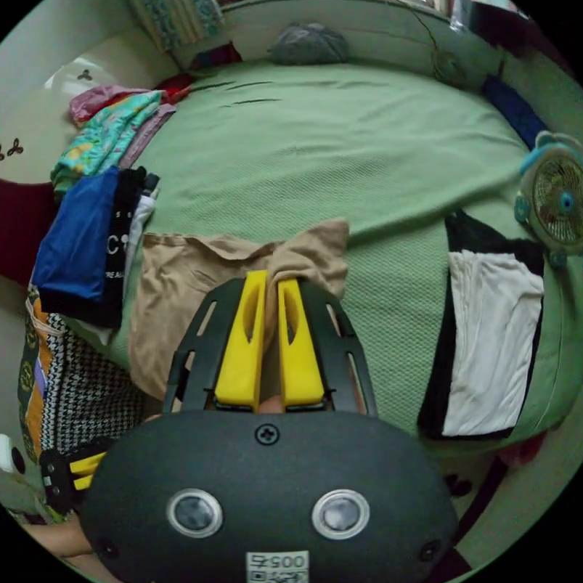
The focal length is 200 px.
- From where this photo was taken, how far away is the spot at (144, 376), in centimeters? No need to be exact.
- around 35 cm
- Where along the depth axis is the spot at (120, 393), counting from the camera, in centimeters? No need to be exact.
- around 64 cm
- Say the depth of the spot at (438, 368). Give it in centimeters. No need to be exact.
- around 27 cm
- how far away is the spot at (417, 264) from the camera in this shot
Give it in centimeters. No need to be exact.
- around 33 cm
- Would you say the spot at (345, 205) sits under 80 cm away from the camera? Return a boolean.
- true
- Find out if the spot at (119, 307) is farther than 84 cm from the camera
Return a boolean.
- false
